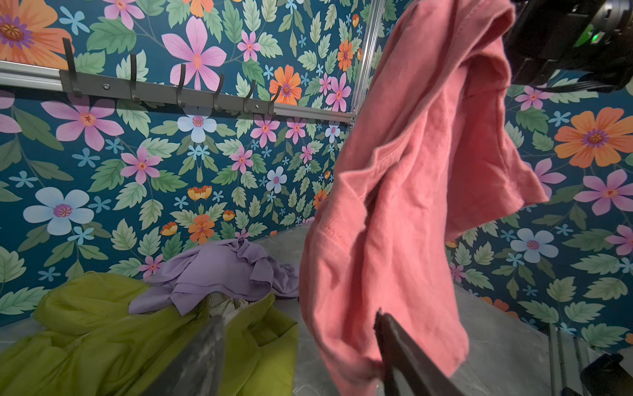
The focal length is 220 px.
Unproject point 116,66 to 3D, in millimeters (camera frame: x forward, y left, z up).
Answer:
(391, 333, 223)

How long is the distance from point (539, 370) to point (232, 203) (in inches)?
32.12

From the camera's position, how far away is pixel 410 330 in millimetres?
134

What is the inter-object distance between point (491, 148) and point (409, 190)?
84 millimetres

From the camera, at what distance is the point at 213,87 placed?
514mm

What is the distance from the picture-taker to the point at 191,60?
18.24 inches

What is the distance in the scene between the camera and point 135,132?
0.45 metres

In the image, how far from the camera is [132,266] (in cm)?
52.5

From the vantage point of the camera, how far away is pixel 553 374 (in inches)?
18.43

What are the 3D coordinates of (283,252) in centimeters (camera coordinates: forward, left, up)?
(69.3, 6.7, -15.4)

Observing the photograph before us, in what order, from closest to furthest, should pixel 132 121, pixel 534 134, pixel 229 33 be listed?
1. pixel 132 121
2. pixel 229 33
3. pixel 534 134

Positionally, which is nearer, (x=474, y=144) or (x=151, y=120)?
(x=474, y=144)

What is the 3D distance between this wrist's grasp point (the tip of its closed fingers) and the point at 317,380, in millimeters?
381

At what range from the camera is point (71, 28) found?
34.2 centimetres

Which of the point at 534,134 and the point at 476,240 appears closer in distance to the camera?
the point at 534,134

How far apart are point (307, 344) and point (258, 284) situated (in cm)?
14.7

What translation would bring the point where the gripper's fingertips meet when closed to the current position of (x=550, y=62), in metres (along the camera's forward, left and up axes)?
(0.084, -0.201, 0.155)

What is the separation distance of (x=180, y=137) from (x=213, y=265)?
11.12 inches

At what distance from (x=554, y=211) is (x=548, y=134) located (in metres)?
0.18

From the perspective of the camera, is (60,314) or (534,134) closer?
(60,314)

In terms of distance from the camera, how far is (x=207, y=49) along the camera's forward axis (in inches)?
18.75

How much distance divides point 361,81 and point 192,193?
27.75 inches

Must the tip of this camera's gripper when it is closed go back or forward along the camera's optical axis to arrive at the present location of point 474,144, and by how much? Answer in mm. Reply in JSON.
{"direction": "forward", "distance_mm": 85}

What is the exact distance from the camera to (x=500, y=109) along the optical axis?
159mm

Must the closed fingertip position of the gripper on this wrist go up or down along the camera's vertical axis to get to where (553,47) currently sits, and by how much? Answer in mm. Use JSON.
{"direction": "up", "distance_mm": 163}

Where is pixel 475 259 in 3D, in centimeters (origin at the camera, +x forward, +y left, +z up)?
(68.7, -53.5, -17.2)

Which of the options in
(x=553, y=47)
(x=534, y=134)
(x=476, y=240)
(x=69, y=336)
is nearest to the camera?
(x=553, y=47)
